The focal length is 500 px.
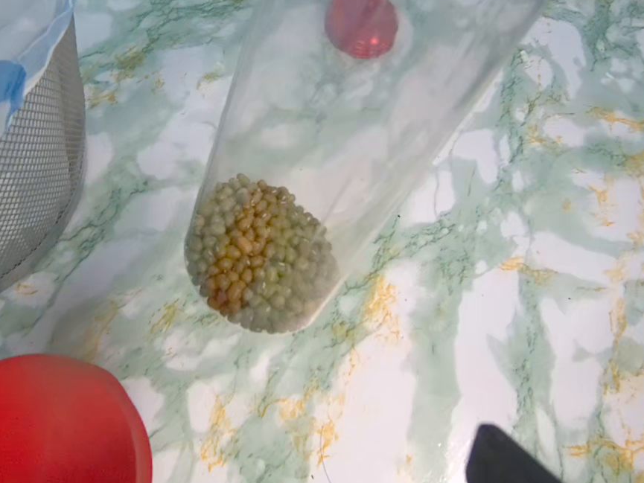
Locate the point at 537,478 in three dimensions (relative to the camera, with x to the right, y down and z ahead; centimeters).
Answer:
(3.2, 3.4, 9.2)

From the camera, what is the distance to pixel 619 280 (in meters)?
0.401

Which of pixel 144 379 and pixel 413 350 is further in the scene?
pixel 413 350

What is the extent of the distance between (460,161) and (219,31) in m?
0.205

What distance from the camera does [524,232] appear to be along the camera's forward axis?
1.283 feet

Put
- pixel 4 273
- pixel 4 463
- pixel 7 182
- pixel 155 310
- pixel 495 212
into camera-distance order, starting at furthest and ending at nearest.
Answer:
pixel 495 212 > pixel 155 310 > pixel 4 273 > pixel 7 182 > pixel 4 463

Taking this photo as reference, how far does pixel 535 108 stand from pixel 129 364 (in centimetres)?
36.5

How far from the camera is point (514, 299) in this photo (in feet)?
1.207

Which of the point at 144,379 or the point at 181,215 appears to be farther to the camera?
the point at 181,215

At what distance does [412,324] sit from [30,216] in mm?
233

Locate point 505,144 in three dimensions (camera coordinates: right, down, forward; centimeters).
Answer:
(13.6, -7.3, 41.8)

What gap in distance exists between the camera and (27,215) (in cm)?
22.5

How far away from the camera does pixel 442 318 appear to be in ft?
1.134

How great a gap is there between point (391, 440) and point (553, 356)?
0.122 meters

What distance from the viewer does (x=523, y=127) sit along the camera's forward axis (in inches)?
17.00

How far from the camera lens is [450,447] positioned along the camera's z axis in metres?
0.317

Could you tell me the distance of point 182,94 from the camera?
34.2cm
